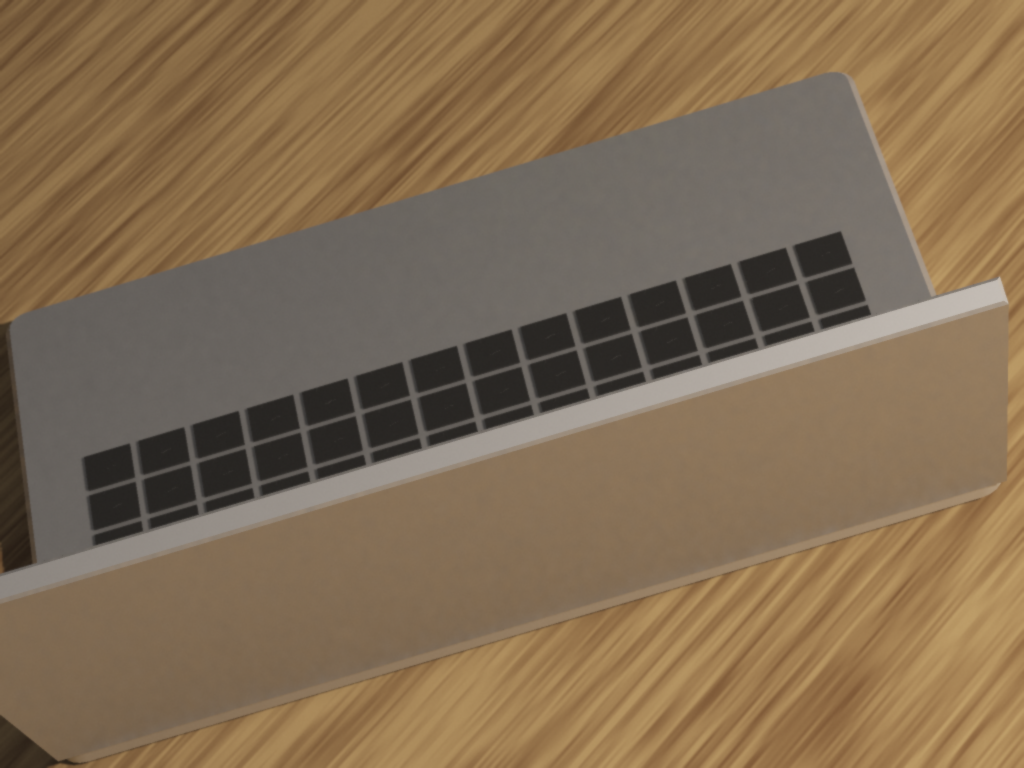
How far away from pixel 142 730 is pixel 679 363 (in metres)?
0.212

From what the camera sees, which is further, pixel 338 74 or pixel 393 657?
pixel 338 74

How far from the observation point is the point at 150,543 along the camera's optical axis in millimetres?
1067

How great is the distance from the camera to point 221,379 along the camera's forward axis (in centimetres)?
135.0

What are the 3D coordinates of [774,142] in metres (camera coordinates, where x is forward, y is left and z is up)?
(1.369, -0.090, 0.083)

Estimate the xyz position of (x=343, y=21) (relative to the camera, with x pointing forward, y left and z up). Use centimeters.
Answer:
(149.4, 6.3, 13.5)

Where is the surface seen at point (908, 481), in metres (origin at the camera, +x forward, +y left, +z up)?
(1.207, -0.119, -0.029)

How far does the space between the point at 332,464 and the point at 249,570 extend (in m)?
0.205

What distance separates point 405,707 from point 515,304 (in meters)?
0.166

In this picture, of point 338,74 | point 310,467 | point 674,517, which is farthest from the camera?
point 338,74

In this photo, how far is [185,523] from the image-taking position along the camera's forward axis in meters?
1.068

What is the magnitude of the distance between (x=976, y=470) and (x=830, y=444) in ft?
0.294

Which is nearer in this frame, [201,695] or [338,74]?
[201,695]

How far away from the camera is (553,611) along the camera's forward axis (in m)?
1.240

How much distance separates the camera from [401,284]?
1.363 metres

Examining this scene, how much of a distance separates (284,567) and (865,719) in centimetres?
19.4

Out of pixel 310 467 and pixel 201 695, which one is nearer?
pixel 201 695

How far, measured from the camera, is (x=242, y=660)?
119.4 cm

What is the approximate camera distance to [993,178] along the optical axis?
134.8 centimetres

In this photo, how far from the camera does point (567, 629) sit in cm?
124.8

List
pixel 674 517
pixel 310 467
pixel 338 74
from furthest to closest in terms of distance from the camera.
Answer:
pixel 338 74, pixel 310 467, pixel 674 517

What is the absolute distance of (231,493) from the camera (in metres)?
1.310

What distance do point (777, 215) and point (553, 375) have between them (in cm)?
9.8
